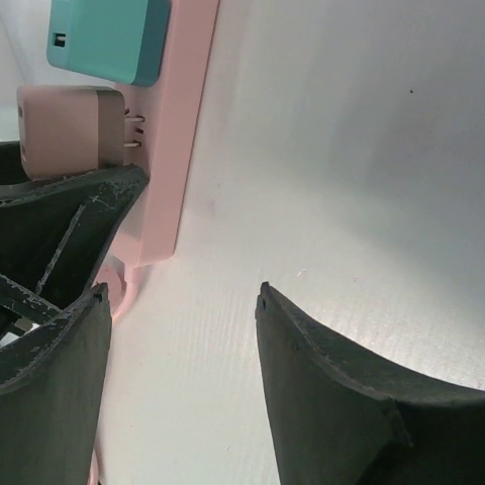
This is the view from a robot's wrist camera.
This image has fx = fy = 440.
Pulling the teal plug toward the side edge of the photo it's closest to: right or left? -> left
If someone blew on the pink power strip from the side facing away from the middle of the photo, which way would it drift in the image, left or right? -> right
